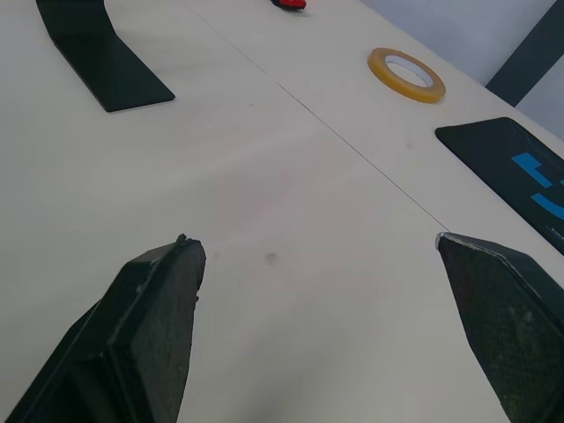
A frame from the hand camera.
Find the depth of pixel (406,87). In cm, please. About 42.7 cm
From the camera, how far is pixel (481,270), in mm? About 78 mm
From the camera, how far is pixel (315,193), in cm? About 25.1 cm
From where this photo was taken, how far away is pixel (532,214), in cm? About 33.9 cm
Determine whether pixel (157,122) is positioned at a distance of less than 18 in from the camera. Yes
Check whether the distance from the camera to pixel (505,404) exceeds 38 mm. Yes
